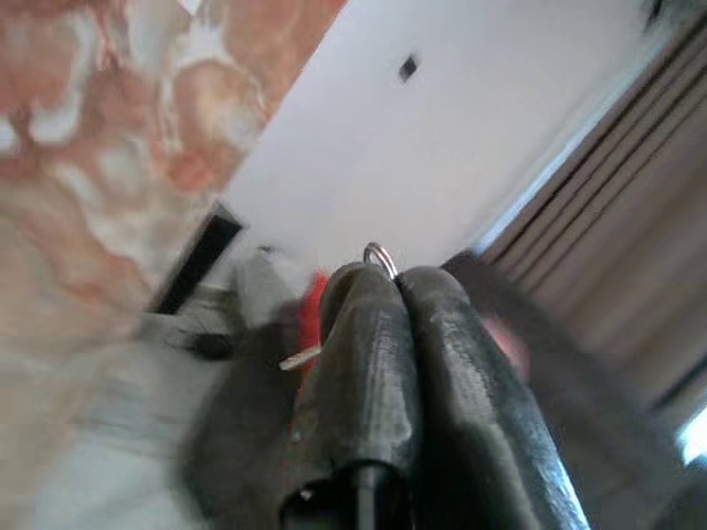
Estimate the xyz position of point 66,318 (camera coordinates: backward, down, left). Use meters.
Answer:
(-0.365, 0.052, 0.234)

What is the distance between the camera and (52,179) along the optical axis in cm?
28.4

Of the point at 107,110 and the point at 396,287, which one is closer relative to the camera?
the point at 396,287

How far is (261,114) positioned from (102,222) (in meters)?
0.16

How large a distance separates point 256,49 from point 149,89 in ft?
0.31

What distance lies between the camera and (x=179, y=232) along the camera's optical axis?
1.322ft

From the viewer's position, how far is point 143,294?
1.366ft

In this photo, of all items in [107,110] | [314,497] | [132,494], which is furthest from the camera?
[132,494]

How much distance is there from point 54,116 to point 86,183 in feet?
0.17

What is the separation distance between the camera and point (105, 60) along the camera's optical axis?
0.26m

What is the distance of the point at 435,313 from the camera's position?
73mm

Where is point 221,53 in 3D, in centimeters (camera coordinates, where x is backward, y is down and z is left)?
(-32.4, -14.8, 9.4)

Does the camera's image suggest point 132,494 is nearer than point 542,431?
No

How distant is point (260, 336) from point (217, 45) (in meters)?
0.63

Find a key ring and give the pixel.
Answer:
[379,257]

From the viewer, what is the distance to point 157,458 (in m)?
0.87

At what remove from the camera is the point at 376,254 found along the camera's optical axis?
0.11 m

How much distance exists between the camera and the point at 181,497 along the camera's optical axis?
0.85m
